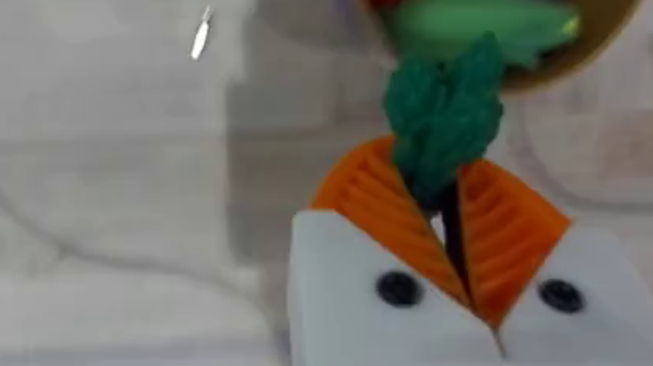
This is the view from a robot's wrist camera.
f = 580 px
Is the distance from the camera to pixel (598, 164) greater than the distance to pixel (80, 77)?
Yes
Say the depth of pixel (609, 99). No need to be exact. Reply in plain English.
Looks like 39 cm.
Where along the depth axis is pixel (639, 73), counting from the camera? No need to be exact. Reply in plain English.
39 cm, roughly.
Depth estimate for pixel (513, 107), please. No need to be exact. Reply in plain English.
Its depth is about 38 cm.
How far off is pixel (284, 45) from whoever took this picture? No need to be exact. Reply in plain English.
Maybe 35 cm.
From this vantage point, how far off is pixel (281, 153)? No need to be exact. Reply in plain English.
It's 36 cm away.
